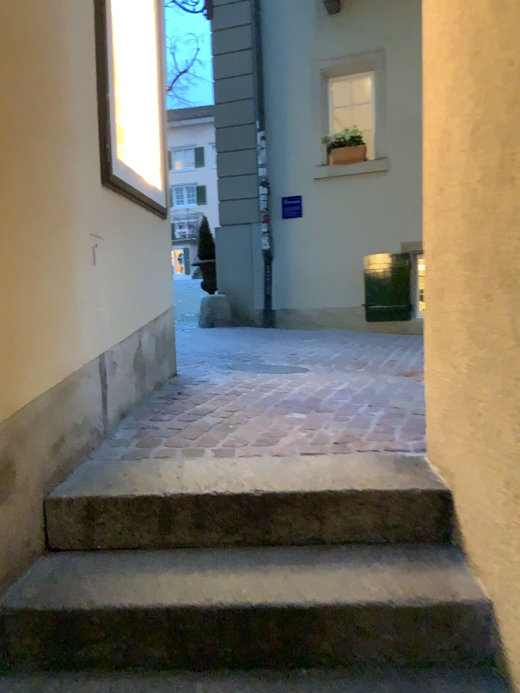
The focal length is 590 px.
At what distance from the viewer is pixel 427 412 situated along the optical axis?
1.97 metres

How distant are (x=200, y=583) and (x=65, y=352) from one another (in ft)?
3.08

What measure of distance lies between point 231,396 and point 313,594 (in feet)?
5.37

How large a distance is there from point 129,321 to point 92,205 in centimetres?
68

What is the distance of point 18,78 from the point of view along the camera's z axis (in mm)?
1729

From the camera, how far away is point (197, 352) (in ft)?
15.3

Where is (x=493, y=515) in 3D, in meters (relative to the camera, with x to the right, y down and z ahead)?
(0.55, 0.40, 1.40)

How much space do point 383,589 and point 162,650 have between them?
0.59 meters

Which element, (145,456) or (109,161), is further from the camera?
(109,161)

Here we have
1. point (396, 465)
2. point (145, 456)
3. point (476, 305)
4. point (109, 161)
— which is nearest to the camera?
point (476, 305)

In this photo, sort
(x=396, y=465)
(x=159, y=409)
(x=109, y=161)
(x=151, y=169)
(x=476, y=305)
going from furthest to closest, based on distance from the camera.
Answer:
(x=151, y=169)
(x=159, y=409)
(x=109, y=161)
(x=396, y=465)
(x=476, y=305)

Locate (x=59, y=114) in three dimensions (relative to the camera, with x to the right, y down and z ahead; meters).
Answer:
(-0.69, -0.80, 2.01)

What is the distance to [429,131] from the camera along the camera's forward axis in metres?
1.78

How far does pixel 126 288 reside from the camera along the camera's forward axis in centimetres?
282

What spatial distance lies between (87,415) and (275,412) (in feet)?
2.88

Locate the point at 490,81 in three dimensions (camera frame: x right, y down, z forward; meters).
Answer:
(0.51, -0.59, 1.30)

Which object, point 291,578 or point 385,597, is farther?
point 291,578

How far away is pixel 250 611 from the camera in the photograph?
1507 mm

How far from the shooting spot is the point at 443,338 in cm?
173

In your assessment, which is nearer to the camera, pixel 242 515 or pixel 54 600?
pixel 54 600

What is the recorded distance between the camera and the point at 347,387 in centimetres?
328

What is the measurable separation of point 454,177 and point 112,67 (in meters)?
1.75

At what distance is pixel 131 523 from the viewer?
1.84m
